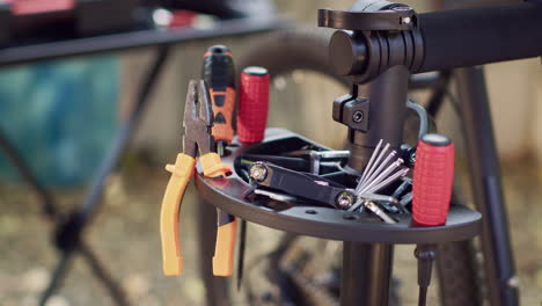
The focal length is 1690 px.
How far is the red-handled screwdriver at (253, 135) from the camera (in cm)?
167.0
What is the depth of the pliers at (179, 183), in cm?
157.6
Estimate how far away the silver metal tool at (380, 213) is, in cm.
148.2
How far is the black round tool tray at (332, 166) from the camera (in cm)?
147.9
